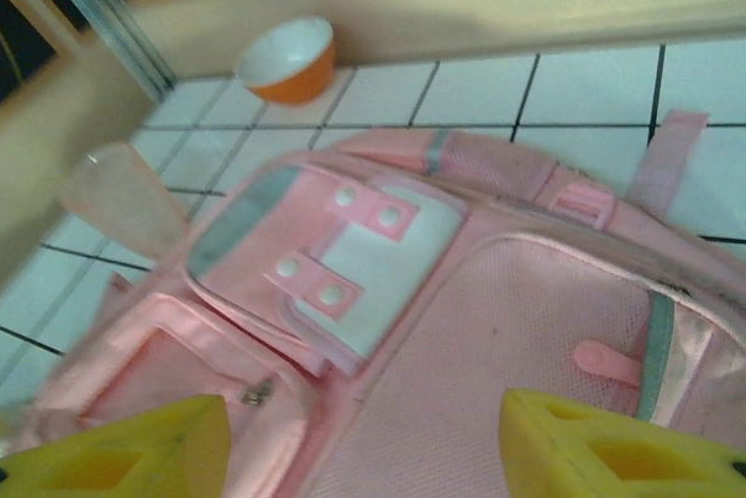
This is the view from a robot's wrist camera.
measured fingertip distance to the bag strap near 653,187: 31.9 cm
